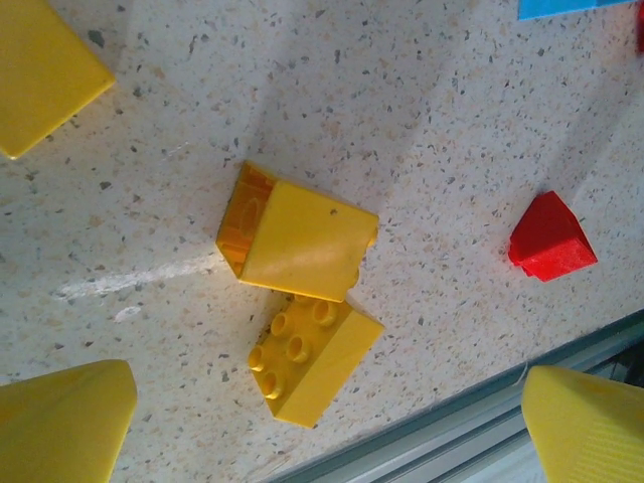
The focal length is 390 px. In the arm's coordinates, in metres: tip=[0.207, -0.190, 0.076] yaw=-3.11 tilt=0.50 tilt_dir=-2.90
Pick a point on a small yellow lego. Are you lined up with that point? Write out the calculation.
Small yellow lego: at (318, 341)
Going straight down, the gripper lands at: (245, 276)
Error right in the image: about 0.016 m
Error up in the image: about -0.017 m
Image right, in the arm's axes = (cos(yaw), sin(yaw)) = (cos(-3.11), sin(-3.11)) = (-1.000, -0.032)
Image up, in the arm's axes = (-sin(yaw), cos(yaw)) = (0.032, -1.000)
Move = error right * image right + error up * image up = 0.016 * (-1.000, -0.032) + (-0.017) * (0.032, -1.000) = (-0.017, 0.016) m
New position = tip + move = (0.207, -0.190) + (-0.017, 0.016) = (0.190, -0.174) m
Distance to move = sqrt((-0.017)^2 + 0.016^2) = 0.023 m
Lined up (within 0.02 m)? 0.023 >= 0.02, so no
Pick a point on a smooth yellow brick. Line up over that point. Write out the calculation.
Smooth yellow brick: at (52, 75)
Going straight down, the gripper lands at: (245, 276)
Error right in the image: about -0.046 m
Error up in the image: about 0.069 m
Image right, in the arm's axes = (cos(yaw), sin(yaw)) = (cos(-3.11), sin(-3.11)) = (-1.000, -0.032)
Image up, in the arm's axes = (-sin(yaw), cos(yaw)) = (0.032, -1.000)
Move = error right * image right + error up * image up = -0.046 * (-1.000, -0.032) + 0.069 * (0.032, -1.000) = (0.048, -0.068) m
New position = tip + move = (0.207, -0.190) + (0.048, -0.068) = (0.255, -0.258) m
Distance to move = sqrt(0.048^2 + (-0.068)^2) = 0.083 m
Lined up already (within 0.02 m)? 0.083 >= 0.02, so no
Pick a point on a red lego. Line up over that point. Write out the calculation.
Red lego: at (548, 244)
Going straight down, the gripper lands at: (245, 276)
Error right in the image: about 0.148 m
Error up in the image: about -0.007 m (as if seen from straight overhead; perspective puts the point's pixel above the landing spot)
Image right, in the arm's axes = (cos(yaw), sin(yaw)) = (cos(-3.11), sin(-3.11)) = (-1.000, -0.032)
Image up, in the arm's axes = (-sin(yaw), cos(yaw)) = (0.032, -1.000)
Move = error right * image right + error up * image up = 0.148 * (-1.000, -0.032) + (-0.007) * (0.032, -1.000) = (-0.148, 0.002) m
New position = tip + move = (0.207, -0.190) + (-0.148, 0.002) = (0.059, -0.188) m
Distance to move = sqrt((-0.148)^2 + 0.002^2) = 0.148 m
Lined up already (within 0.02 m)? 0.148 >= 0.02, so no
